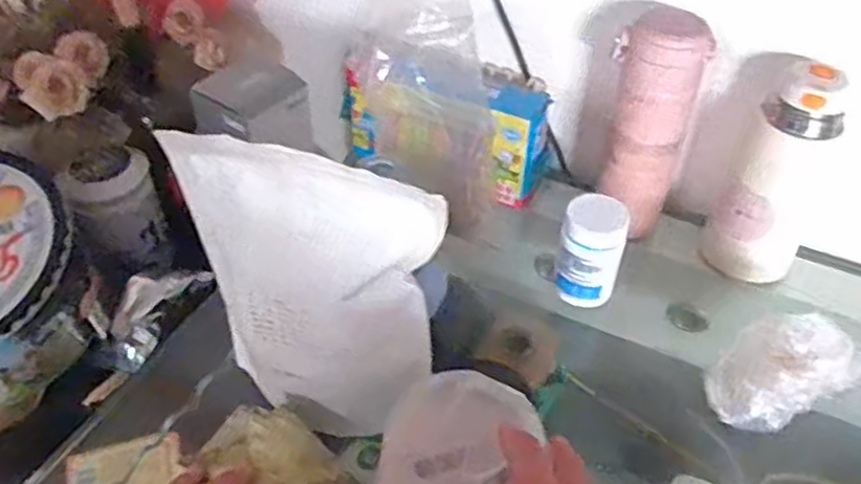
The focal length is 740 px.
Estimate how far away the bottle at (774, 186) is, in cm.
62.7
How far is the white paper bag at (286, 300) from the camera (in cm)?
47.8
